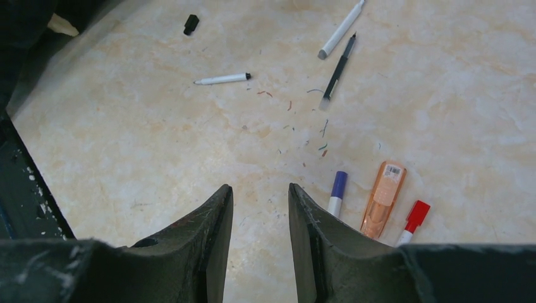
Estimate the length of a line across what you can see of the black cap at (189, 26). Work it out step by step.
Actual size ≈ 3.3 cm
Edges: (185, 34), (195, 16)
Apparent size = sqrt((195 - 185)^2 + (34 - 16)^2) = 21 px
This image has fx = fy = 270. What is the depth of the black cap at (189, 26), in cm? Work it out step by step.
Depth = focal length * actual size / apparent size = 270 * 3.3 / 21 = 42.4 cm
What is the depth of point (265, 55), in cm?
38.9
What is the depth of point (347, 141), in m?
0.32
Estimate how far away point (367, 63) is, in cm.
35.1
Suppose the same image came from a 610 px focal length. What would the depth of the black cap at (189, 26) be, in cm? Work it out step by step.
Depth = focal length * actual size / apparent size = 610 * 3.3 / 21 = 95.9 cm
